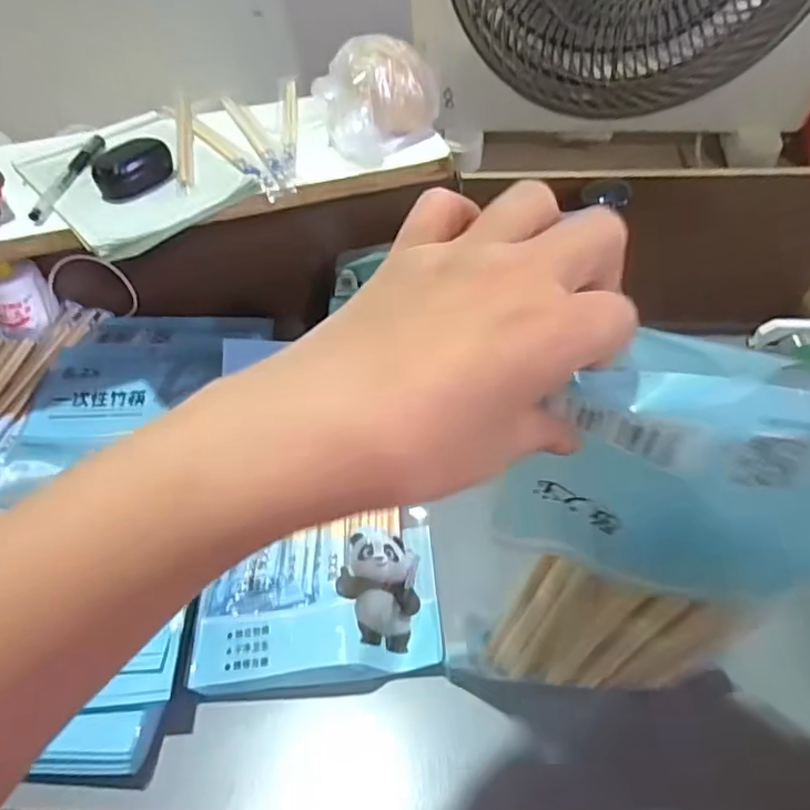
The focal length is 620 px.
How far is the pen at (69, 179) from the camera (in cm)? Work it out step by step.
Edges: (101, 136), (32, 221)
Physical size across the view ≈ 9.9 cm
Size in pixels = √((101 - 32)² + (221 - 136)²) = 109 px
Depth = focal length · physical size / size in pixels = 620 · 9.9 / 109 = 56.3 cm
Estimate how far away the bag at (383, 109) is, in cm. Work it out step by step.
Edges: (327, 131), (432, 71)
Physical size across the view ≈ 11.1 cm
Size in pixels = √((432 - 327)² + (131 - 71)²) = 121 px
Depth = focal length · physical size / size in pixels = 620 · 11.1 / 121 = 56.9 cm
